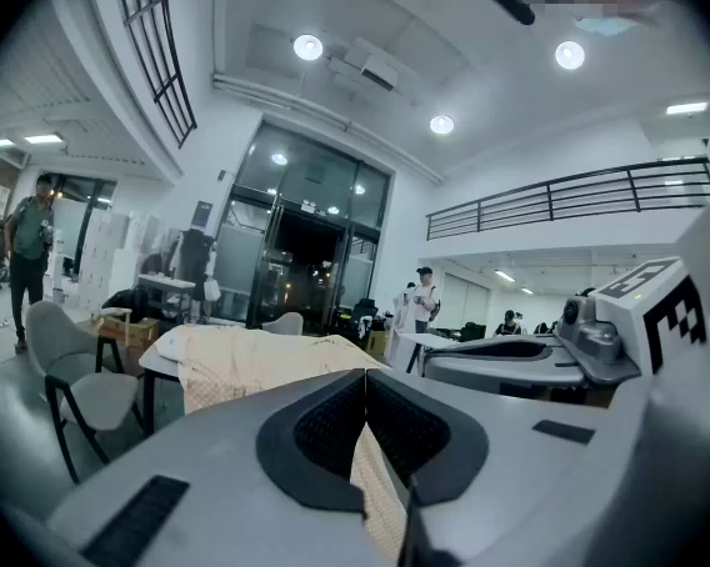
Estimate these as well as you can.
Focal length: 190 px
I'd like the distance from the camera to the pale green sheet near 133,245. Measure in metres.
not in view

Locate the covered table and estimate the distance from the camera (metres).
251,359, 0.8 m

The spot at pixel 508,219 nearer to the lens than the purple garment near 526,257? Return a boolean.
no purple garment in this image

